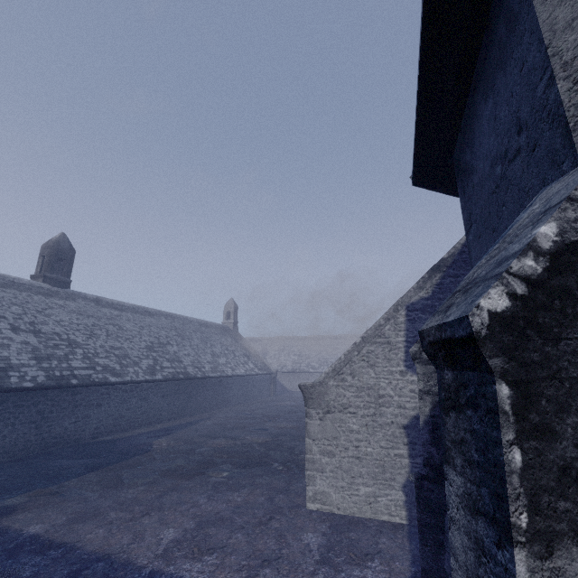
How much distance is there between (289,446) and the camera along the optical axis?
14.1 metres

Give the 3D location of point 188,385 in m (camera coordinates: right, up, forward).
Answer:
(-7.81, -7.46, 22.42)

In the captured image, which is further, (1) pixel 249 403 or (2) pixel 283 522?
(1) pixel 249 403

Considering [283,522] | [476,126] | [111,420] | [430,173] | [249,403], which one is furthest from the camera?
[249,403]

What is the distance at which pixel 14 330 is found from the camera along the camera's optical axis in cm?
1463

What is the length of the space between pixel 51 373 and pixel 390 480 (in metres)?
15.6

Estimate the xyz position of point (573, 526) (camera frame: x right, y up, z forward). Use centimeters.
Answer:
(114, -95, 116)

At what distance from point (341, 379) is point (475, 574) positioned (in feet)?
23.8

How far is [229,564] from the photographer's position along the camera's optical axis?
18.9ft

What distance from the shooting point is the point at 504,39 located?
271 centimetres

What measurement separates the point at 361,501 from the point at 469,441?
25.9 ft

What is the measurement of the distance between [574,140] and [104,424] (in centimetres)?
2025

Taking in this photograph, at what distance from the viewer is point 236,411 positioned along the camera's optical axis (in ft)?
81.4

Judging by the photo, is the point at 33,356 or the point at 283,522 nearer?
the point at 283,522

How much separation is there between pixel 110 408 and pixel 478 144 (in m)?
19.7

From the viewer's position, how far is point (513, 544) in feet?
3.81

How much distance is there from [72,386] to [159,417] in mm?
6750

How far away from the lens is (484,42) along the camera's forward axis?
3197 mm

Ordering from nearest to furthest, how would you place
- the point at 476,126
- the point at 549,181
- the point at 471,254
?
the point at 549,181 < the point at 476,126 < the point at 471,254

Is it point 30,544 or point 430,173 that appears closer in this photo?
point 430,173

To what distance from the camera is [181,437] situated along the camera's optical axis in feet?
51.9

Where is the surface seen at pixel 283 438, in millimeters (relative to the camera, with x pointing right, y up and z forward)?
(-318, -8109, 15680)

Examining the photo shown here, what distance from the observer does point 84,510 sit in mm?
7863
